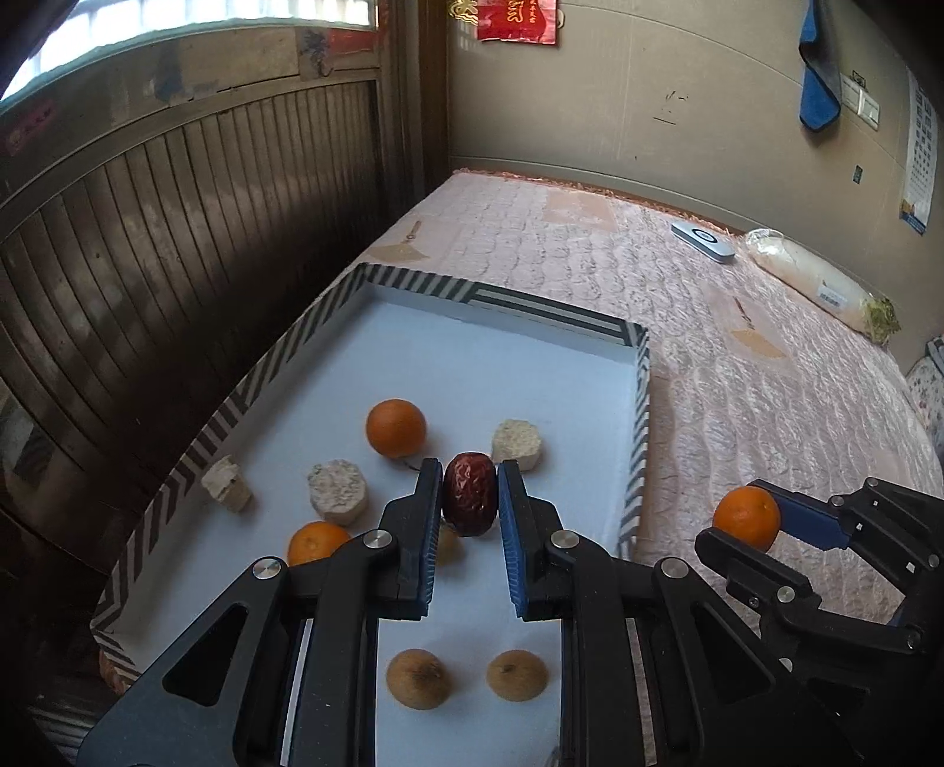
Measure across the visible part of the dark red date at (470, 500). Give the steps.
True size ≈ 2.9 cm
Edge pixels: (470, 452), (470, 536)
Apparent size = 536 − 452 = 84 px
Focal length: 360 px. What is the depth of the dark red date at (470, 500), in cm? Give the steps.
Distance from the camera = focal length × true size ÷ apparent size = 360 × 2.9 ÷ 84 = 12.4 cm
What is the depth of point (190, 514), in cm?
15.8
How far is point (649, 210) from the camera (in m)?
0.485
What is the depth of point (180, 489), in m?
0.150
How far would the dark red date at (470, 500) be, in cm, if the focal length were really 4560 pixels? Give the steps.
Distance from the camera = focal length × true size ÷ apparent size = 4560 × 2.9 ÷ 84 = 157.4 cm
